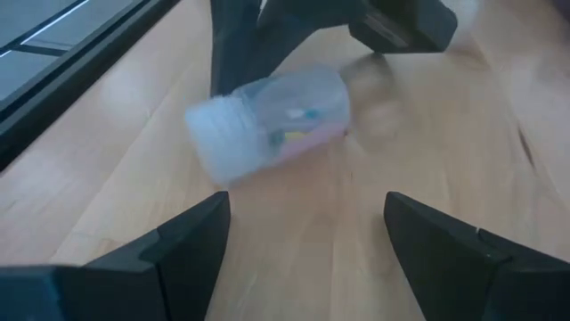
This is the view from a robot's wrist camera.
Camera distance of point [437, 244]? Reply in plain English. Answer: I'd estimate 3.1 inches.
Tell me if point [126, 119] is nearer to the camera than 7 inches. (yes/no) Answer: Yes.
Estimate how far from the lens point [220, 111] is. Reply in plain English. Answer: Somewhere near 4.1 inches.
